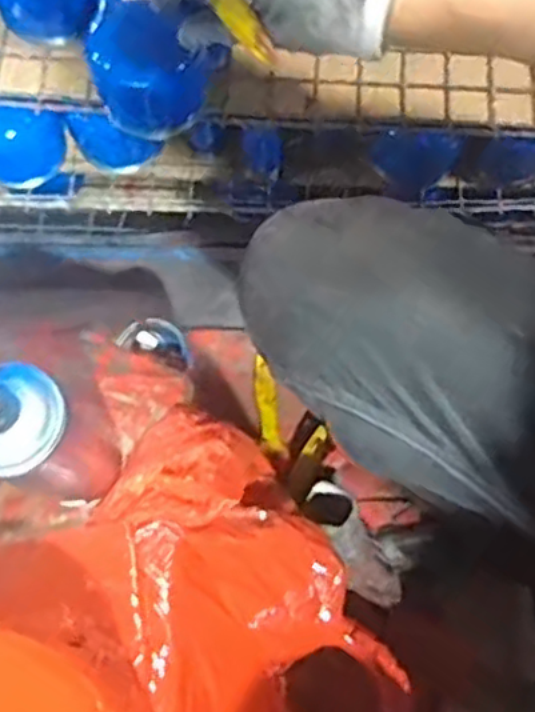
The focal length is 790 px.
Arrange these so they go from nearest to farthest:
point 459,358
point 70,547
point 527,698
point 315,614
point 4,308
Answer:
point 459,358 < point 70,547 < point 315,614 < point 527,698 < point 4,308

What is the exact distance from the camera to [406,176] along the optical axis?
72.0cm

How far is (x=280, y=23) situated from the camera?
18.46 inches

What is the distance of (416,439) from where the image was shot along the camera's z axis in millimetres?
476

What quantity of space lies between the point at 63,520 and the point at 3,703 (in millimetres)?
139

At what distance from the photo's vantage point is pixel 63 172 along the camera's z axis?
744mm

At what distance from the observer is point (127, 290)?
0.938 meters

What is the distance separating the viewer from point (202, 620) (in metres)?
0.628

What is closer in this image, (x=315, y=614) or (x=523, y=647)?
(x=315, y=614)

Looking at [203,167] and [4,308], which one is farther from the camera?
[4,308]

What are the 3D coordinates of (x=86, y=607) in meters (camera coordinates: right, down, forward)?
(-0.122, 0.171, 0.580)

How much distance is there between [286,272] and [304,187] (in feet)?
0.975

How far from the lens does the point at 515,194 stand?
0.716 metres

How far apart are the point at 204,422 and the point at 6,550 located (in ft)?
0.543

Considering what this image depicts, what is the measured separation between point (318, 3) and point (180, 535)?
38.3 cm

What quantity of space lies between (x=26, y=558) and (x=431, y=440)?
30.9 cm

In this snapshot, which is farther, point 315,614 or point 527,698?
point 527,698

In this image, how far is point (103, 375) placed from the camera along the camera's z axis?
2.118 feet

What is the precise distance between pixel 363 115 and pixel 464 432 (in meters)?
0.299

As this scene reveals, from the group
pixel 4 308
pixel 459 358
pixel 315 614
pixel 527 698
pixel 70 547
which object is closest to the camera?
pixel 459 358

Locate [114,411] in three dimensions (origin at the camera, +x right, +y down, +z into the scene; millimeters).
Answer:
(-116, 40, 637)

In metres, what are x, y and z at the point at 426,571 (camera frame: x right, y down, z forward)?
(0.163, 0.214, 0.805)

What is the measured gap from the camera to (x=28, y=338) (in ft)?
2.235
